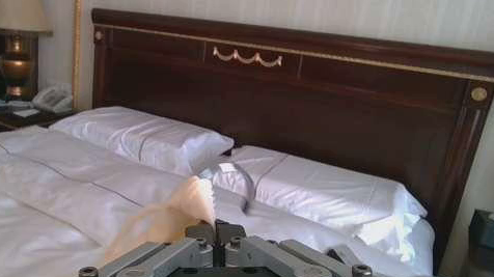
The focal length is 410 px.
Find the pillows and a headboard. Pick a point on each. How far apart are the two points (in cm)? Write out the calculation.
Pillows: pixel (147, 138), depth ≈ 184.1 cm
Headboard: pixel (323, 91), depth ≈ 172.7 cm
Offset across the image ≈ 77.7 cm
Depth offset = 184.1 − 172.7 = 11.4 cm
Total distance = √(offset across the image² + depth offset²) = √(77.7² + 11.4²) = 78.5 cm
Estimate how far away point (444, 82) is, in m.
1.481
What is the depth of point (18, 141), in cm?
165.5
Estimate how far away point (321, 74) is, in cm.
171.5
